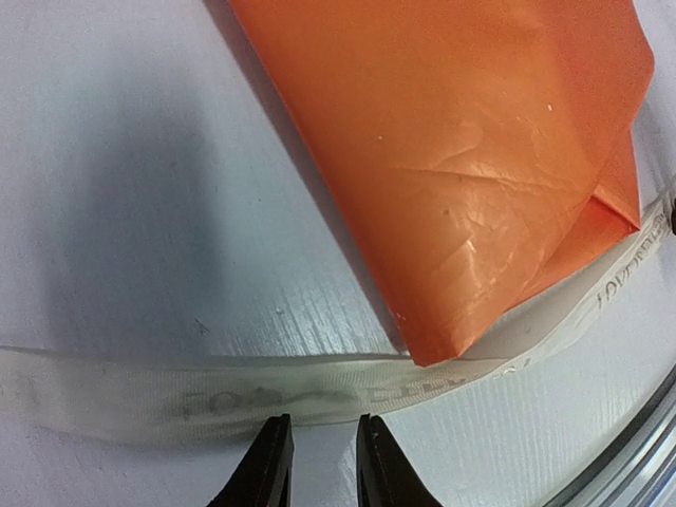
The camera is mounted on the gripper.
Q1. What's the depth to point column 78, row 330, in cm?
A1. 8.5 cm

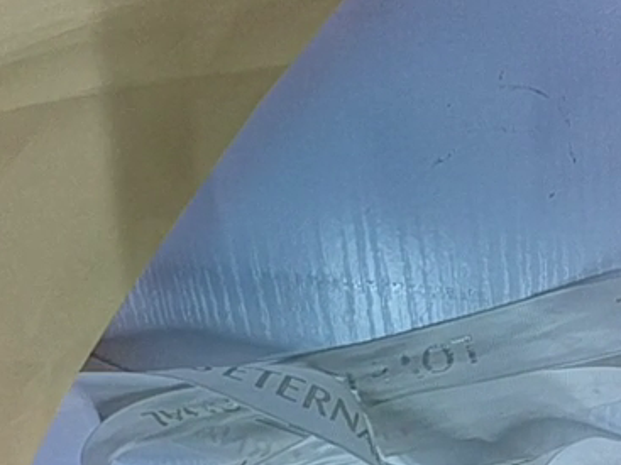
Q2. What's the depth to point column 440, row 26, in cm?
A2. 14.5 cm

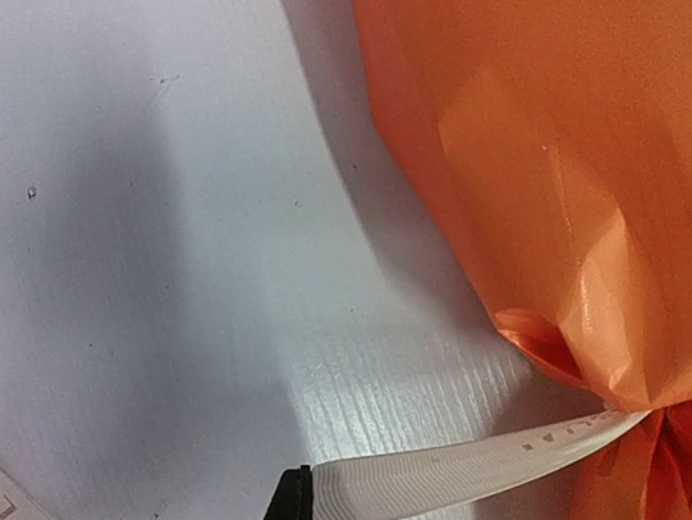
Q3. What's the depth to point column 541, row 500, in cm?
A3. 14.8 cm

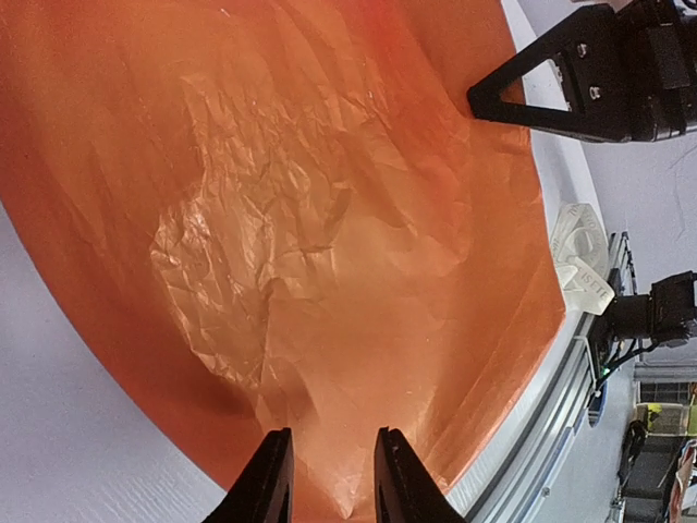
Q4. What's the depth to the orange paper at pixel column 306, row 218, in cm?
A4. 16.9 cm

